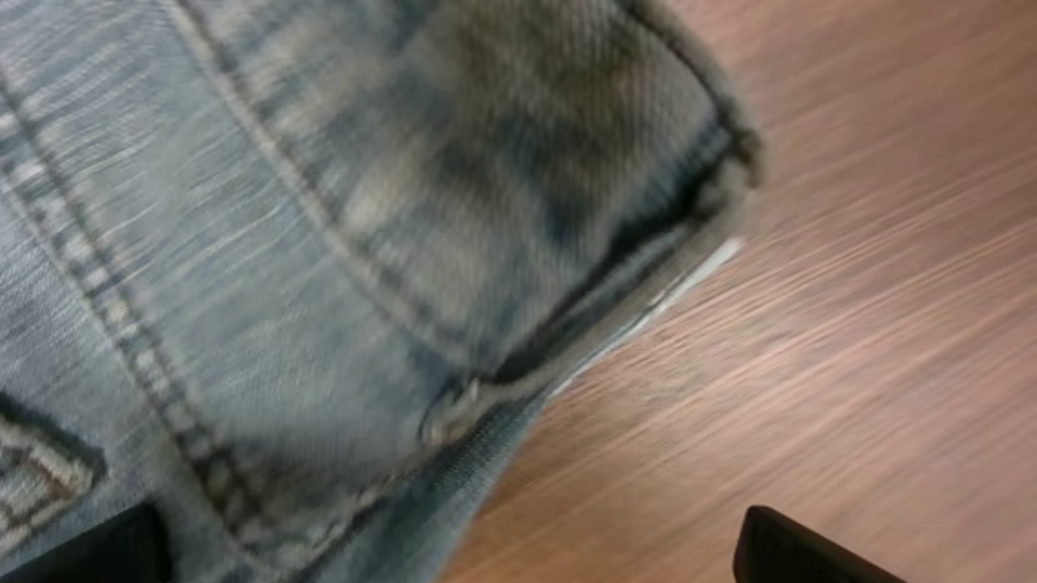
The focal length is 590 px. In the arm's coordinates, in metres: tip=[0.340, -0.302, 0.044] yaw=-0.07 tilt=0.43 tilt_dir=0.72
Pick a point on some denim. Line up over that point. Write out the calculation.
Denim: at (280, 226)
Where the gripper would land: (386, 434)
Error right in the image ~ -0.023 m
Error up in the image ~ 0.051 m
Image right, in the arm's axes = (cos(yaw), sin(yaw)) = (cos(-0.07), sin(-0.07)) = (0.998, -0.070)
Image up, in the arm's axes = (-sin(yaw), cos(yaw)) = (0.070, 0.998)
Move = error right * image right + error up * image up = -0.023 * (0.998, -0.070) + 0.051 * (0.070, 0.998) = (-0.019, 0.053) m
Target = tip + move = (0.340, -0.302) + (-0.019, 0.053) = (0.321, -0.249) m
Distance to move = sqrt((-0.019)**2 + 0.053**2) = 0.056 m
Lined up to begin with (within 0.02 m)? 0.056 >= 0.02, so no
